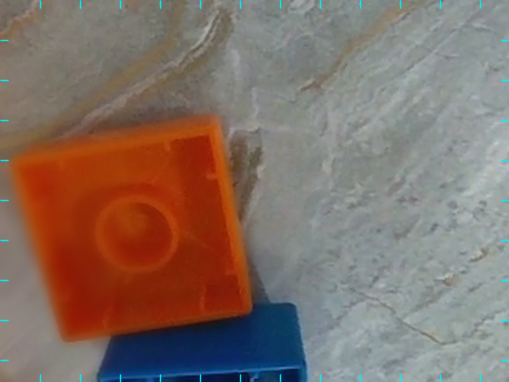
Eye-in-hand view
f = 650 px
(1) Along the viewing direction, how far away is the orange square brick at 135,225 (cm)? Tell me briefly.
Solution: Close to 10 cm.
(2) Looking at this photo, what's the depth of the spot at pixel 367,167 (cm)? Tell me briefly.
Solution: Roughly 11 cm from the viewpoint.
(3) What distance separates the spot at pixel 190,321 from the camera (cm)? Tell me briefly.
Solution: Looks like 10 cm.
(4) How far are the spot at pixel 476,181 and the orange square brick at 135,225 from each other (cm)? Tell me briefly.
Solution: About 6 cm.
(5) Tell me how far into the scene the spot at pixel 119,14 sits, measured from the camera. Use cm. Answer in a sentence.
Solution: I'd estimate 10 cm.
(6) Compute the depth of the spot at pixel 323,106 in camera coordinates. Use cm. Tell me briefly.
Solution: Close to 11 cm.
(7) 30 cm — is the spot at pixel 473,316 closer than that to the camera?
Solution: Yes.
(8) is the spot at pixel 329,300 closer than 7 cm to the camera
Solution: No.
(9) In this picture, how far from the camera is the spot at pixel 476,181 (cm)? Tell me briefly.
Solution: Roughly 11 cm from the viewpoint.
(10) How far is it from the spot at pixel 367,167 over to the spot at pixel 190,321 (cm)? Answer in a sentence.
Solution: It comes to 4 cm.
